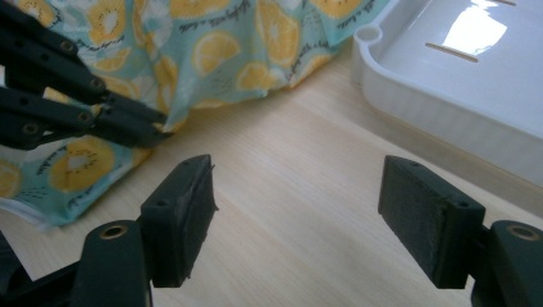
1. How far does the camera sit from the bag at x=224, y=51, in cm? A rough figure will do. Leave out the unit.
17
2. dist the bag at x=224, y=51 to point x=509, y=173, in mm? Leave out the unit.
176
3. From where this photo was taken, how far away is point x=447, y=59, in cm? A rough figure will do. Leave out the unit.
19
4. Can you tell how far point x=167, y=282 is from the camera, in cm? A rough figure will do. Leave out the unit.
7
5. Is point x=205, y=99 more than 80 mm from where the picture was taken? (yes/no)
Yes.
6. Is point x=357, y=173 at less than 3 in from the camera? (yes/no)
No.
